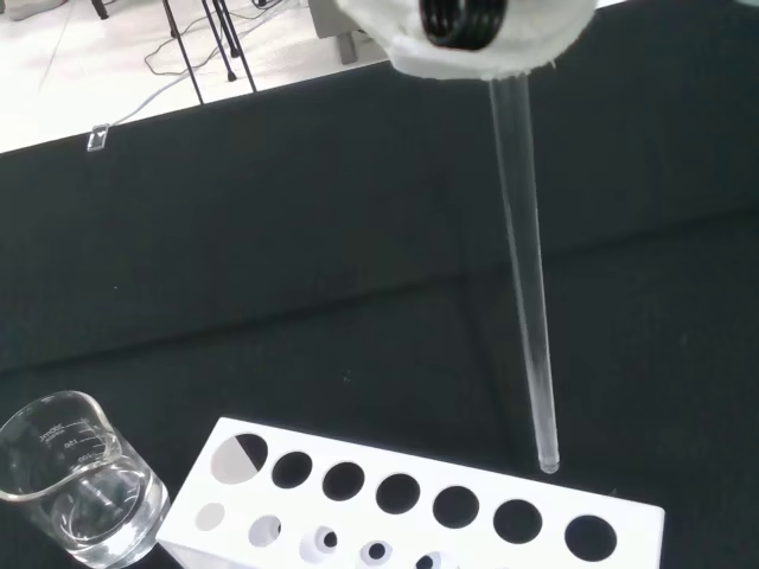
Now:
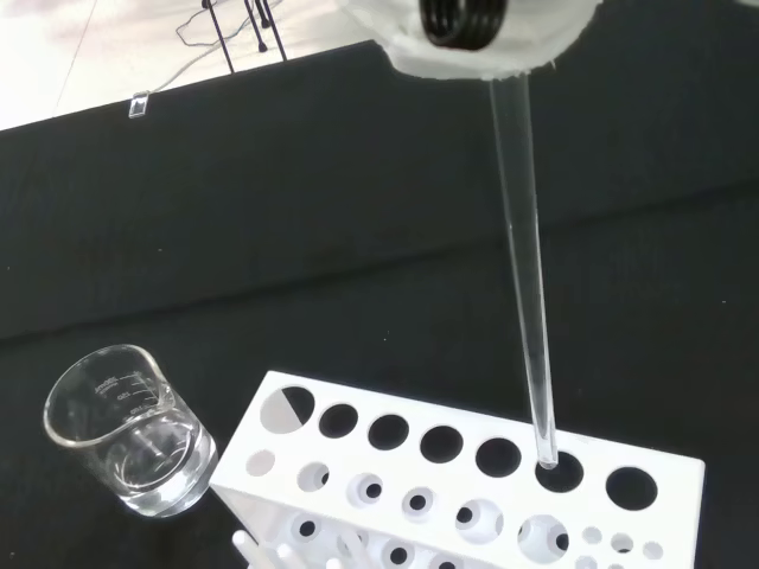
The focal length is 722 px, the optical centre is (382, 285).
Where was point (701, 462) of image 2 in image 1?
[661, 510]
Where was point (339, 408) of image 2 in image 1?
[293, 456]
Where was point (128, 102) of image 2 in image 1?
[87, 135]
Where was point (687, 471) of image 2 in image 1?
[647, 519]
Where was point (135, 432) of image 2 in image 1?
[83, 482]
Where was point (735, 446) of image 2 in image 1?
[698, 486]
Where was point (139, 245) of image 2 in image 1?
[94, 283]
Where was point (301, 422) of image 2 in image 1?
[256, 470]
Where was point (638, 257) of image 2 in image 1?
[599, 293]
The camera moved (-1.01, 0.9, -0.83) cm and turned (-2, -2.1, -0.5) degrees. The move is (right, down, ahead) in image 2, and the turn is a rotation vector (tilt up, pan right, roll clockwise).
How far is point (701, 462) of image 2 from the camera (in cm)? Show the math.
Match in image 1: (661, 510)
Lens distortion: small
Corrected for the turn = (661, 510) rotated by (2, 2.1, 0.5) degrees = (687, 488)
Disparity in y = 488 - 462 = 26 px
Pixels from centre = 488 - 285 = 203 px
Depth = (focal length · move down - pixels from centre · move ahead) / disparity = (722 · 0.9 - 203 · (-0.83)) / 26 = (649.8 - (-168.49)) / 26 = 818.29 / 26 = 31.5 cm
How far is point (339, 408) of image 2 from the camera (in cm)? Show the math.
Match in image 1: (293, 456)
Lens distortion: small
Corrected for the turn = (293, 456) rotated by (2, 2.1, 0.5) degrees = (319, 428)
Disparity in x = 319 - 339 = -20 px
Pixels from centre = 319 - 382 = -63 px
Depth = (focal length · move right - pixels from centre · move ahead) / disparity = (722 · (-1.01) - (-63) · (-0.83)) / (-20) = (-729.22 - 52.29) / (-20) = -781.51 / (-20) = 39.1 cm
